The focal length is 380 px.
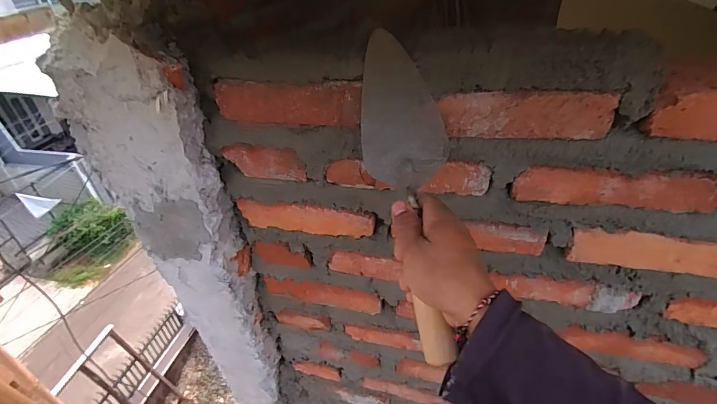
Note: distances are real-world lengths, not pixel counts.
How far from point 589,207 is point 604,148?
0.235ft

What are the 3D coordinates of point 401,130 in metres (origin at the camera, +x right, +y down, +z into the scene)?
(0.044, -0.073, 0.393)

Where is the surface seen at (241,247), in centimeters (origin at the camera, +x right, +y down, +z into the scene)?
(-18.4, 7.2, 60.1)

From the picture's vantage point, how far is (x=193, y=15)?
0.487 m

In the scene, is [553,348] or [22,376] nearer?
[553,348]

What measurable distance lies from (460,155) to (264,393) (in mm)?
674

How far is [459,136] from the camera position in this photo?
406 mm

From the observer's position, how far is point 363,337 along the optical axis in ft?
2.179

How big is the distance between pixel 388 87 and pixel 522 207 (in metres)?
0.211

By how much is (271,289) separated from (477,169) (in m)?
0.398

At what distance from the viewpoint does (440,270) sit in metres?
0.294

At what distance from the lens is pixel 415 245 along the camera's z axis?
12.23 inches

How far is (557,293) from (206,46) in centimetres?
53.2

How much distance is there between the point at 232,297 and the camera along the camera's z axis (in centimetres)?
61.8

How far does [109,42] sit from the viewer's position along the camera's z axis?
39.9 centimetres

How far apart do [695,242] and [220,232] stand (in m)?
0.577

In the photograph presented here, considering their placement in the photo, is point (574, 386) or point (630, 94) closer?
point (574, 386)

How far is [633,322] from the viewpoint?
0.511 metres

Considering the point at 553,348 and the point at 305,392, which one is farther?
the point at 305,392

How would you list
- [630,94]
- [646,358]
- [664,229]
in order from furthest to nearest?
1. [646,358]
2. [664,229]
3. [630,94]

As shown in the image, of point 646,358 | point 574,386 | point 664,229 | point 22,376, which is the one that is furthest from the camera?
point 22,376

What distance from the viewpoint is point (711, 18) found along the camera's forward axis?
1.027m

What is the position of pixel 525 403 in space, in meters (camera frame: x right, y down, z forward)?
(0.116, 0.139, 0.265)
